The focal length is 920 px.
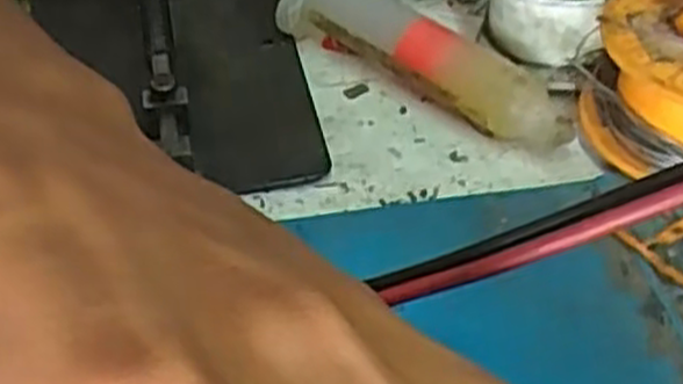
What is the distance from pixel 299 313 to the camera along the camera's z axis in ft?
0.409

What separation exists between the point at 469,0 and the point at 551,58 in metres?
0.042

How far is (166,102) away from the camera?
238mm

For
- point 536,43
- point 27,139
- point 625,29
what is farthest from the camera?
point 536,43

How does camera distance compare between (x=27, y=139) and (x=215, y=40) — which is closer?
(x=27, y=139)

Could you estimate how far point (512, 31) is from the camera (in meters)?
0.260

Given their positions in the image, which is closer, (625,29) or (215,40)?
(625,29)

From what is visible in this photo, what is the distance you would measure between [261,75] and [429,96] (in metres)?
0.050

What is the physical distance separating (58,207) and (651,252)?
133 mm

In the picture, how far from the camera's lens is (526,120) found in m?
0.234

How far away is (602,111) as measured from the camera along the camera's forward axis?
0.773 ft

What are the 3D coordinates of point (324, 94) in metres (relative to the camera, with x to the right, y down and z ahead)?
(-0.005, -0.027, 0.258)

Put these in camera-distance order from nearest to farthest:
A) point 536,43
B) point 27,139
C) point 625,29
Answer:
point 27,139 → point 625,29 → point 536,43

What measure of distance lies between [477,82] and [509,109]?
0.010 meters

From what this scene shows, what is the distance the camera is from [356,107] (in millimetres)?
255

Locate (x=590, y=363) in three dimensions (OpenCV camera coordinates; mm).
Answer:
(50, 35, 191)

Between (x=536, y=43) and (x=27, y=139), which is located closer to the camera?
(x=27, y=139)

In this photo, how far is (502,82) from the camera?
23.3 centimetres

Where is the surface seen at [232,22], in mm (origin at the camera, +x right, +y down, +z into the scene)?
(-33, -52, 277)

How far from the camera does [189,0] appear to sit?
0.290 meters

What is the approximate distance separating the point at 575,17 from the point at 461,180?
0.052 m

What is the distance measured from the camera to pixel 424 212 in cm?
22.8

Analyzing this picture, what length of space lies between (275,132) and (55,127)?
3.23 inches
